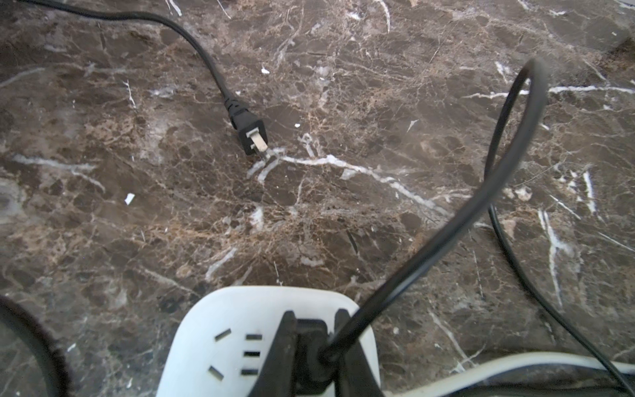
What's the z-distance of the black plug from the camera? Round it.

Its depth is about 0.15 m.

